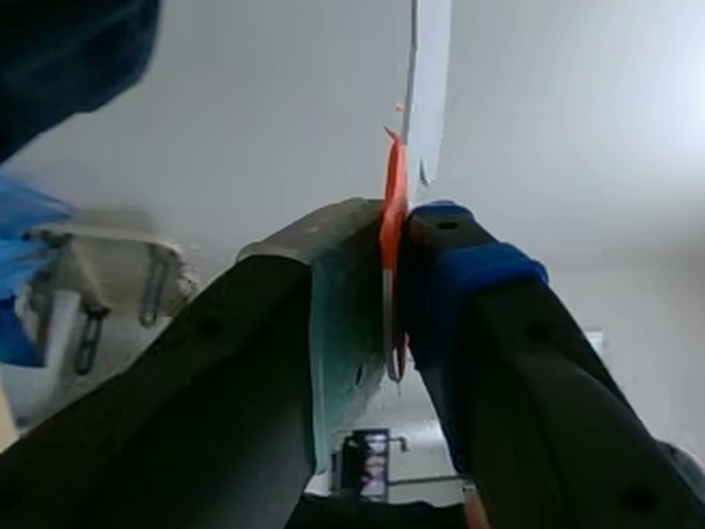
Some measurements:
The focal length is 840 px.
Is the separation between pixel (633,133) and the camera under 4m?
Yes.
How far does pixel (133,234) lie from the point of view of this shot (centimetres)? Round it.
Depth: 215cm.
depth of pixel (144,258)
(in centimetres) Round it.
226cm or so.
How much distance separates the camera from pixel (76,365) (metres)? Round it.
Somewhere near 2.60m.
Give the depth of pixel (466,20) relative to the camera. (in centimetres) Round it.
143cm or so.
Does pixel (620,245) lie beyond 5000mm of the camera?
No.
